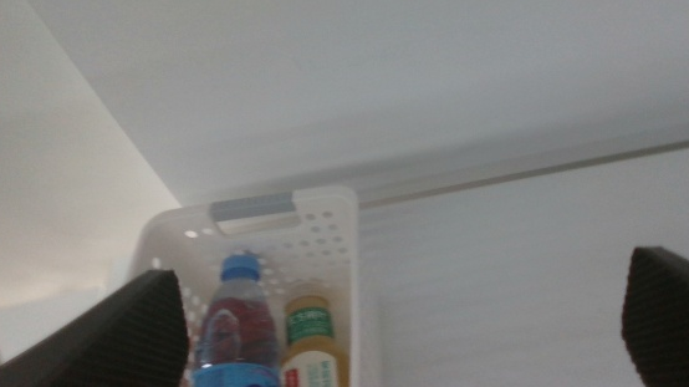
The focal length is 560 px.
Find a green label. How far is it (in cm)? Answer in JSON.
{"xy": [310, 322], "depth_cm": 48.6}
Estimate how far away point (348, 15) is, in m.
0.494
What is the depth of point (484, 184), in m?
0.645
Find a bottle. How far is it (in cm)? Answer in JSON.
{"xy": [238, 344], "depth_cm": 41.6}
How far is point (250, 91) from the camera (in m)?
0.547
